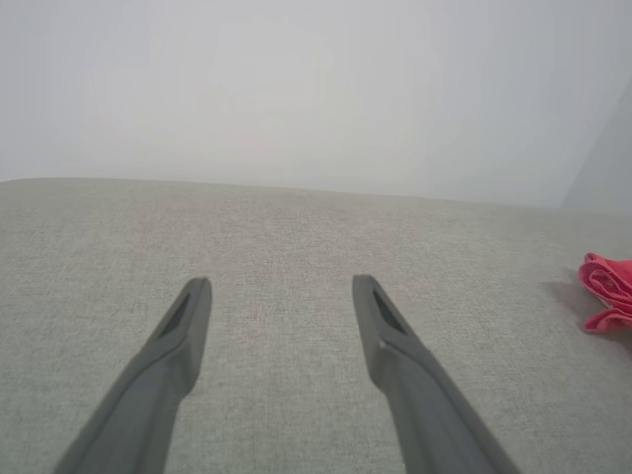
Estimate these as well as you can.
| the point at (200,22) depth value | 19.6 in. |
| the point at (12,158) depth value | 21.7 in. |
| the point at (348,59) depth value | 22.1 in. |
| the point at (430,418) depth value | 2.5 in. |
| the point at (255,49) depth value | 20.9 in. |
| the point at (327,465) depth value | 7.4 in. |
